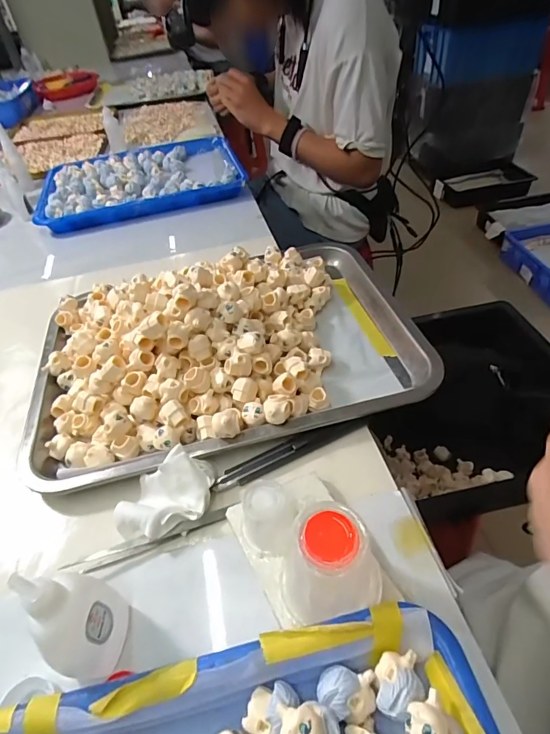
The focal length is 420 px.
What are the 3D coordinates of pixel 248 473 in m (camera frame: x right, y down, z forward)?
(-0.020, 0.081, 0.319)

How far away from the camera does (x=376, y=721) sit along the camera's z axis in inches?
8.21

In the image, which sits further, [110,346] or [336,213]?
[336,213]

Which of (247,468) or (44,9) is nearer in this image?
(247,468)

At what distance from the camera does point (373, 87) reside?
0.733 meters

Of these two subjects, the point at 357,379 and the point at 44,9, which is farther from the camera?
the point at 44,9

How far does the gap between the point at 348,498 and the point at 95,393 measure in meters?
0.222

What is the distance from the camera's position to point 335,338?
416 mm

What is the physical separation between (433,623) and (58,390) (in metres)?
0.352

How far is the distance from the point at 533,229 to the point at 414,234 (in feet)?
3.319

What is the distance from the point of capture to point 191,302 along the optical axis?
349mm

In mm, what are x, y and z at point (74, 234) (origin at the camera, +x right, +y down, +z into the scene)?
(-303, -200, 637)

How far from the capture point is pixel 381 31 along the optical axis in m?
0.721

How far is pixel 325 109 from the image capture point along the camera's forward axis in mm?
767

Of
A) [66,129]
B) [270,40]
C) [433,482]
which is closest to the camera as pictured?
[433,482]

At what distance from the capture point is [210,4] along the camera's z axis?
80.3 centimetres

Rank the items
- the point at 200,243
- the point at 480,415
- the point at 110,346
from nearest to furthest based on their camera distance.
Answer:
the point at 110,346, the point at 480,415, the point at 200,243

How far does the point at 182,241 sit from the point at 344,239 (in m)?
0.455

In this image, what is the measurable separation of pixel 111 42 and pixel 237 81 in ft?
4.061

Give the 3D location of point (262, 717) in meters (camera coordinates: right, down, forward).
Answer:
(-0.006, 0.168, 0.202)

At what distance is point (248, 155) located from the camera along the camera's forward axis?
7.419ft

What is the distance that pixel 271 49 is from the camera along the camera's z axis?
858 mm

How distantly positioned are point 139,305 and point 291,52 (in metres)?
0.734
